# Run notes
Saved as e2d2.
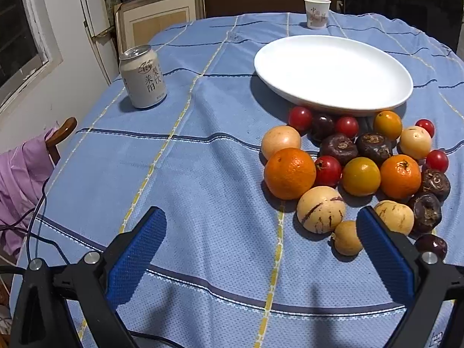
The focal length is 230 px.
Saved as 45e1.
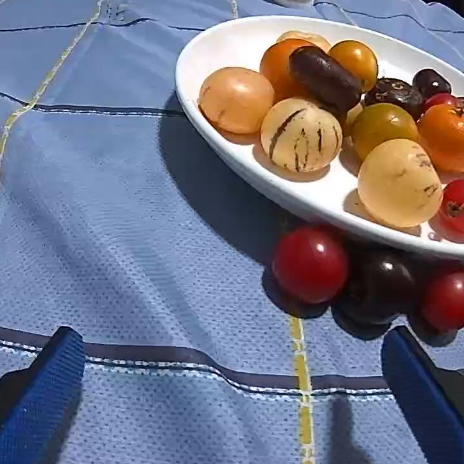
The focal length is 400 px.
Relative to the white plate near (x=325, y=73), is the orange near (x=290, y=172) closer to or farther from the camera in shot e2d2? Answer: closer
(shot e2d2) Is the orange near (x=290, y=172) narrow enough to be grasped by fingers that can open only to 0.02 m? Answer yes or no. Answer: no
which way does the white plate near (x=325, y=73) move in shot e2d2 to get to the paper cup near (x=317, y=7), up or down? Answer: up
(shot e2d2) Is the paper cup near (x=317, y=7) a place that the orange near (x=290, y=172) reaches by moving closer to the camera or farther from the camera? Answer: farther
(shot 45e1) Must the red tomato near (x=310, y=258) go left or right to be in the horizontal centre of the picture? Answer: left
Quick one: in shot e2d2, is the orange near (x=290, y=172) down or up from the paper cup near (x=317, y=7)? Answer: down
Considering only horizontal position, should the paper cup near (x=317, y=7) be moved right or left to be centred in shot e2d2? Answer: left
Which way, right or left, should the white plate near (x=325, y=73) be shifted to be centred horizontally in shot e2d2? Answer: left
